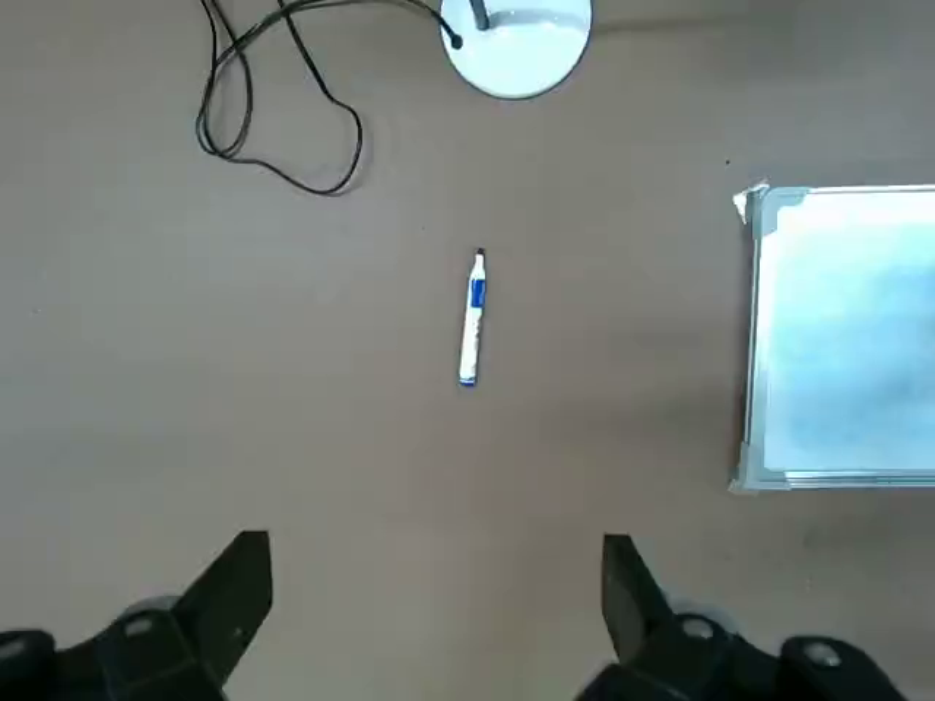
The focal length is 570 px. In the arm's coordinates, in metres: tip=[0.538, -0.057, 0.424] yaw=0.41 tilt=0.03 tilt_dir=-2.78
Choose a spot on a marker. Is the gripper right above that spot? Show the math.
Marker: at (478, 276)
Where the gripper would land: (480, 356)
Error right in the image ≈ -0.002 m
Error up in the image ≈ 0.080 m
Image right, in the arm's axes = (cos(yaw), sin(yaw)) = (cos(0.41), sin(0.41)) = (0.917, 0.399)
Image up, in the arm's axes = (-sin(yaw), cos(yaw)) = (-0.399, 0.917)
Move = error right · image right + error up · image up = -0.002 · (0.917, 0.399) + 0.080 · (-0.399, 0.917) = (-0.034, 0.073) m
Goal = tip + move = (0.538, -0.057) + (-0.034, 0.073) = (0.504, 0.016) m
Distance to move = √((-0.034)² + 0.073²) = 0.081 m
Lined up (within 0.02 m)? 0.081 ≥ 0.02, so no
